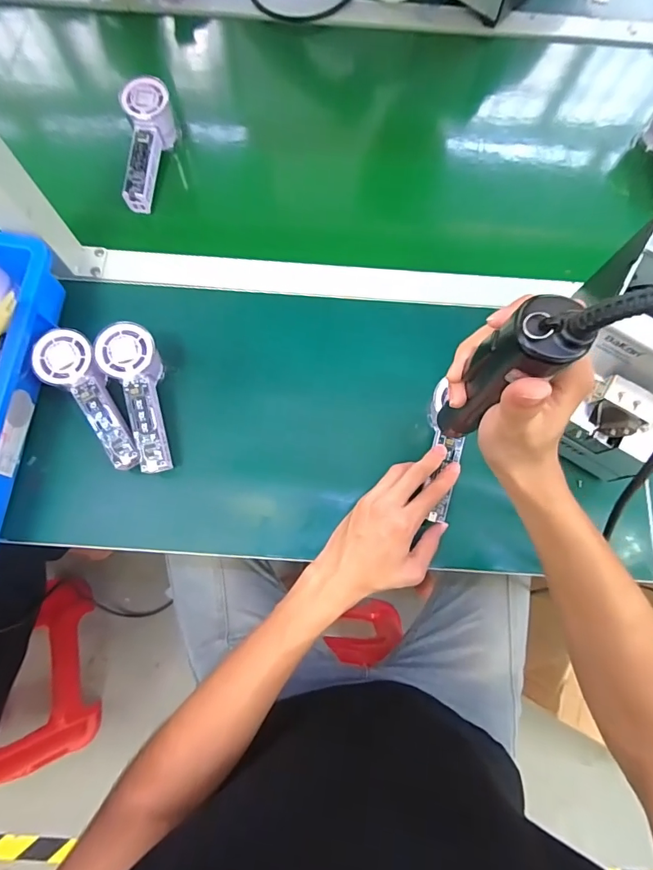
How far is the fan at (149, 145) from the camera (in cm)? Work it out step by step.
Edge pixels: (145, 76), (149, 214)
True size ≈ 17.2 cm
Size in pixels = √((149 − 145)² + (214 − 76)²) = 138 px
Focal length ≈ 440 px
Distance = focal length × true size ÷ size in pixels = 440 × 17.2 ÷ 138 = 54.8 cm
